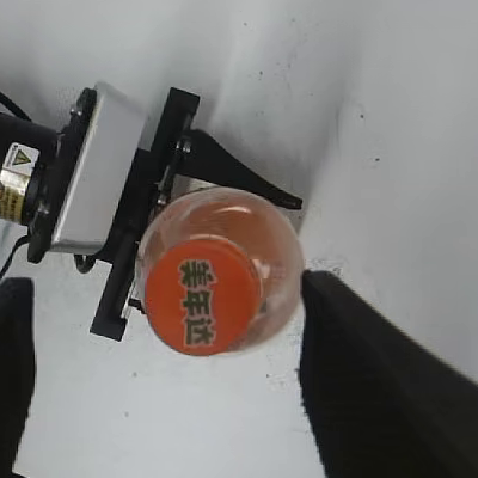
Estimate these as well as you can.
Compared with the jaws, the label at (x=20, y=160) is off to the left.
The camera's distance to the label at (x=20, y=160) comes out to 12 inches.
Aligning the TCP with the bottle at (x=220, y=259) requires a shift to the right.
